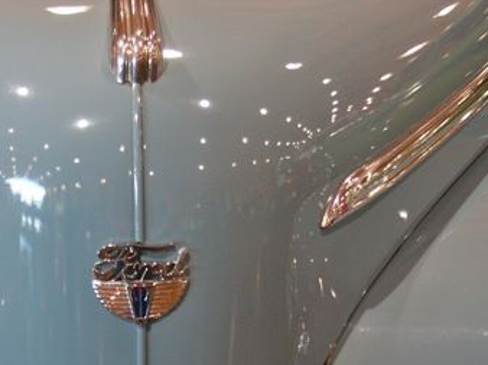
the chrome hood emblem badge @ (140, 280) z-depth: 158 cm
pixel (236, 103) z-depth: 163 cm
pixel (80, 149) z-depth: 160 cm
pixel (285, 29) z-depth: 170 cm
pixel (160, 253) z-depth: 159 cm
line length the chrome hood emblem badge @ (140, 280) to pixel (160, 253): 3 cm
